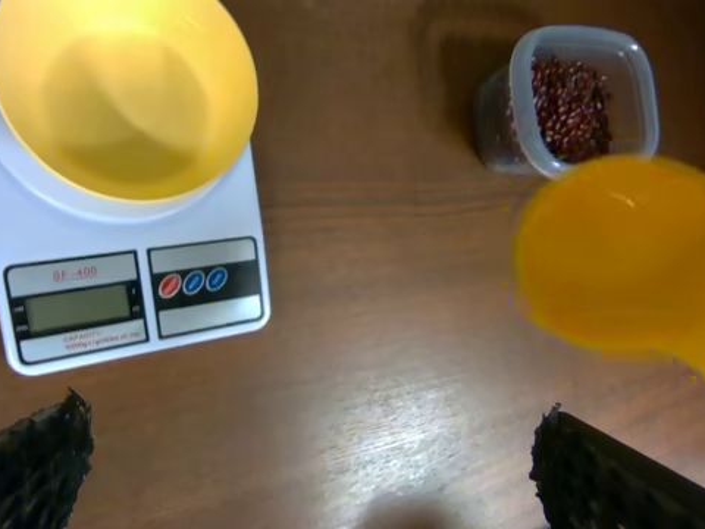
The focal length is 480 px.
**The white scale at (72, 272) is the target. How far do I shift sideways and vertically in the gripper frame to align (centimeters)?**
The in-plane displacement from the gripper axis to the white scale at (72, 272) amounts to 13.9 centimeters left and 4.9 centimeters down.

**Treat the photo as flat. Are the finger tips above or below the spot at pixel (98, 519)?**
The finger tips appear above the spot at pixel (98, 519) in the photo.

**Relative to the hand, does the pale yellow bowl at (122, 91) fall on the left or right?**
I'm going with left.

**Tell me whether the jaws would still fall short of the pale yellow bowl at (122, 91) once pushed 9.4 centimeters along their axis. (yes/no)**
Yes

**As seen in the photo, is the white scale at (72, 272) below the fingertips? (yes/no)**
No.

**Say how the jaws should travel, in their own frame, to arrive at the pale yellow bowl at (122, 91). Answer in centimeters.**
The gripper should go 11.0 centimeters left, 4.3 centimeters up and 20.6 centimeters forward.

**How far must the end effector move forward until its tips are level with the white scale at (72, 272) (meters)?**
About 0.166 meters along the axis.

